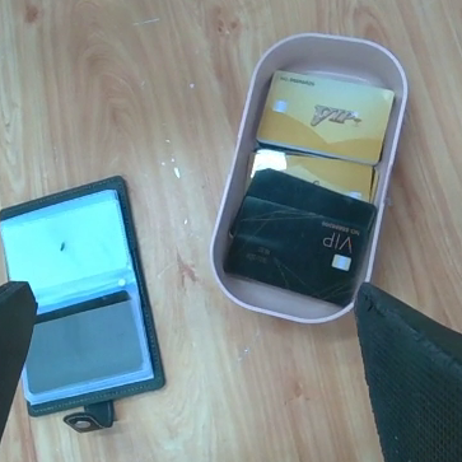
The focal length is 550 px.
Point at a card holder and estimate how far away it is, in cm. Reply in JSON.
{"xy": [93, 365], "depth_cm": 38.3}
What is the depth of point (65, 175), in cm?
43.0
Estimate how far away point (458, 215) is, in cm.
36.8
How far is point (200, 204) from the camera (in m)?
0.40
